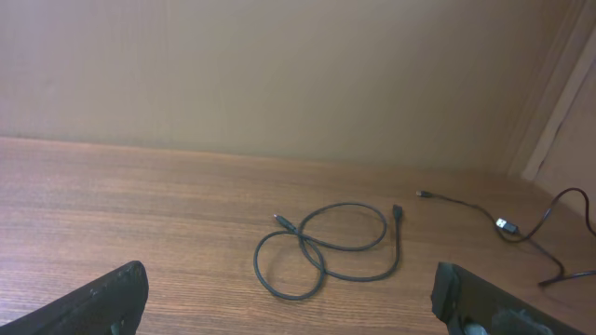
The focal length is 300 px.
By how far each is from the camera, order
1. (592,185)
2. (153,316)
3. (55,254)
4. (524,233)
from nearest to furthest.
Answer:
(153,316)
(55,254)
(524,233)
(592,185)

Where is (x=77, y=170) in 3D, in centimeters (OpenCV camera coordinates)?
(-37.4, 0.7, 51.5)

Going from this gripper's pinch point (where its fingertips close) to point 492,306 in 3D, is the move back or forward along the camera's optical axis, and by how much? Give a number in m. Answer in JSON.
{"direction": "back", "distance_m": 0.024}

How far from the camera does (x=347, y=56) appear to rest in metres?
0.565

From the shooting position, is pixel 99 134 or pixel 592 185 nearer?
pixel 592 185

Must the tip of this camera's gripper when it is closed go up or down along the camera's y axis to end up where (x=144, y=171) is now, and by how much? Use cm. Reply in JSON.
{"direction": "up", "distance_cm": 2.6}

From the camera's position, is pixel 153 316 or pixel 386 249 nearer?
pixel 153 316

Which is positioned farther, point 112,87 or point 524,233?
point 112,87

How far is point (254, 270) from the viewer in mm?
346

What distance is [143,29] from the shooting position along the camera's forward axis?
1.781 feet

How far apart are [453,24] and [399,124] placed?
7.88 inches

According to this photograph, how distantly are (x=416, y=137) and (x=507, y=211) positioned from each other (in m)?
0.214

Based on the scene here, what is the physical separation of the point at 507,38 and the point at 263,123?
48.6 centimetres

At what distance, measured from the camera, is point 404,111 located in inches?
24.02

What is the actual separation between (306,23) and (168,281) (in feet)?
1.529

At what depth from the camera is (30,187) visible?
0.456 metres

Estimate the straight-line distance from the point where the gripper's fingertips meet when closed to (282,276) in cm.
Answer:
26.2

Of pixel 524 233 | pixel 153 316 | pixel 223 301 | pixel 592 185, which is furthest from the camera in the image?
pixel 592 185

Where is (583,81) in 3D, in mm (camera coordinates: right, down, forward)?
(537, -159, 557)

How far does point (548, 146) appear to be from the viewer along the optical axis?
61.6cm

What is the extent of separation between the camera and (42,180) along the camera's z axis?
47.7 cm

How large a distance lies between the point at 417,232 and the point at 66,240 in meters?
0.463

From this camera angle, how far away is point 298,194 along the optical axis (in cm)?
50.6

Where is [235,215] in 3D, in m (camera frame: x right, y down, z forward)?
(-0.087, 0.071, 0.438)

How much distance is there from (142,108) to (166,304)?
439mm

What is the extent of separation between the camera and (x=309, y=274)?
1.139ft

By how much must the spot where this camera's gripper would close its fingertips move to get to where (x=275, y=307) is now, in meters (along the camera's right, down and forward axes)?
(-0.020, 0.108, 0.209)
